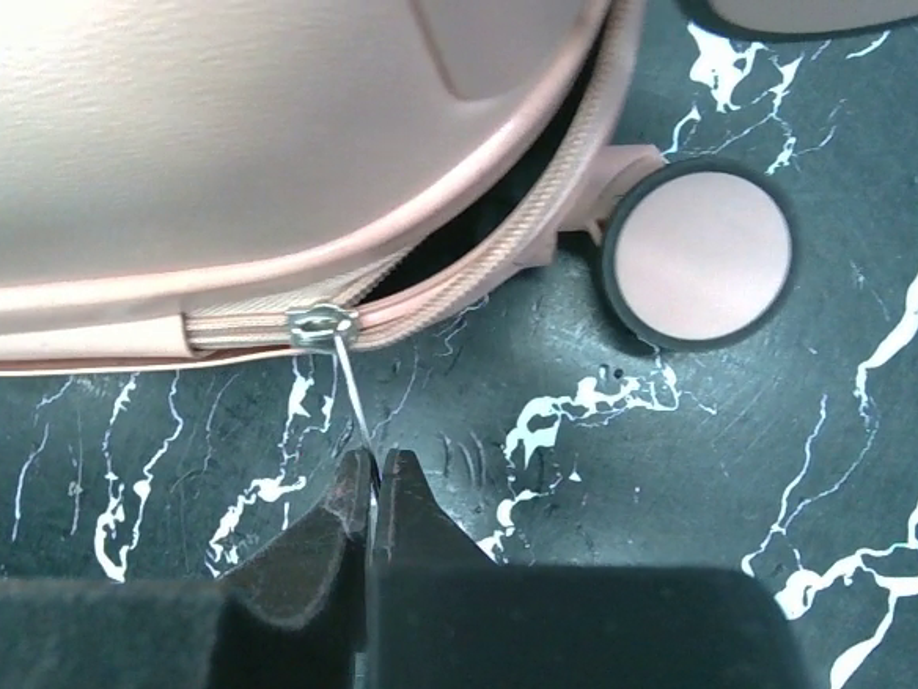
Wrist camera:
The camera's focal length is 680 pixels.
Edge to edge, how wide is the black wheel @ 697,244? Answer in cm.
5.4
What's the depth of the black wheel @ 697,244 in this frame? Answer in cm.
19.7
